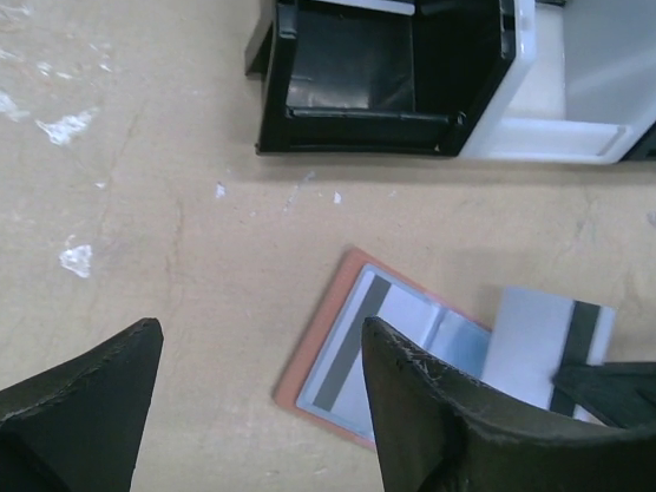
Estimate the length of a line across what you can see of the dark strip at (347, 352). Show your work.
True size ≈ 8.7 cm
Edges: (321, 407), (383, 278)
Size in the image = √((383 − 321)² + (407 − 278)²) = 143 px
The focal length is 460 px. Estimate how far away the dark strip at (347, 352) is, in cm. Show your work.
Distance = focal length × true size ÷ size in the image = 460 × 8.7 ÷ 143 = 28.0 cm
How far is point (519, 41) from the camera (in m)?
0.22
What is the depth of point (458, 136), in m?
0.26
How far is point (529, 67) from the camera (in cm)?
22.7
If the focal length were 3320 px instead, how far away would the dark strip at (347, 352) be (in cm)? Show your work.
Distance = focal length × true size ÷ size in the image = 3320 × 8.7 ÷ 143 = 202.0 cm
